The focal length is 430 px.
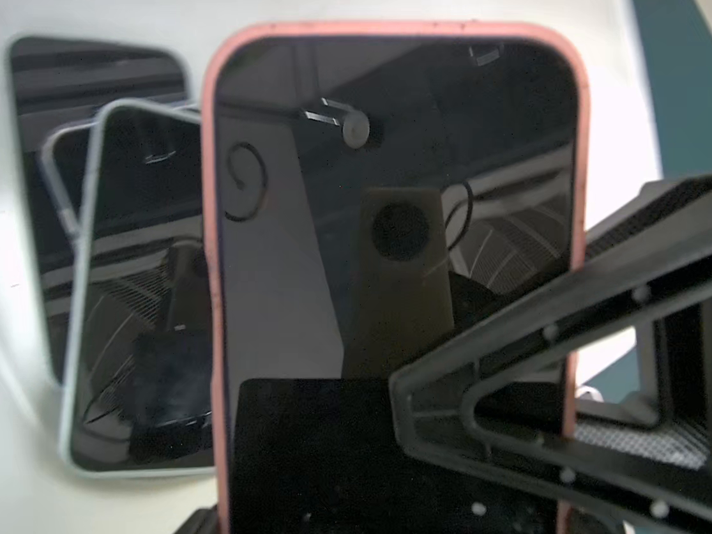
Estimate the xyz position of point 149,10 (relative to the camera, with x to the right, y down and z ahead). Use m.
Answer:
(-0.097, -0.114, 0.224)

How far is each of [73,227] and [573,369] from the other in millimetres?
205

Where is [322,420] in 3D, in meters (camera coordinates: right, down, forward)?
(-0.007, 0.030, 0.088)

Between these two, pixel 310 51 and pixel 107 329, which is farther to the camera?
pixel 107 329

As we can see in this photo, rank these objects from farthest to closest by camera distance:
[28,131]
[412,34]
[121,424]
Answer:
[28,131]
[121,424]
[412,34]

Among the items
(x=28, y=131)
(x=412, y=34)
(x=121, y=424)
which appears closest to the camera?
(x=412, y=34)

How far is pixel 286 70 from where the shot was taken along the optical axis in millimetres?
83

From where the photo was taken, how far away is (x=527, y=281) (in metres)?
0.083

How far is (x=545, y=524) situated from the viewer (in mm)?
83

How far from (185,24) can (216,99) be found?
0.176 meters

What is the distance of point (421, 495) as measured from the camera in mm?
86

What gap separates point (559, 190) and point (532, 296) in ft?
0.065

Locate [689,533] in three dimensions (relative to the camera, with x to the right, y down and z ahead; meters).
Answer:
(0.064, 0.048, 0.074)

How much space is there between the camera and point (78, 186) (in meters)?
0.201

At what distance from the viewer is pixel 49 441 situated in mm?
183

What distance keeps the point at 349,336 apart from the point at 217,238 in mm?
31

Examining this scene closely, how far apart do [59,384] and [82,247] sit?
61 millimetres

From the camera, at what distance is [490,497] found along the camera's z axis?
0.085 m

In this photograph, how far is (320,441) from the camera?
88 mm

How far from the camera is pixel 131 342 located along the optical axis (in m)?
0.180

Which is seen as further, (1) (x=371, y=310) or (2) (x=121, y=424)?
(2) (x=121, y=424)

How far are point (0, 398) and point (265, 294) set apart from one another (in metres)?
0.150
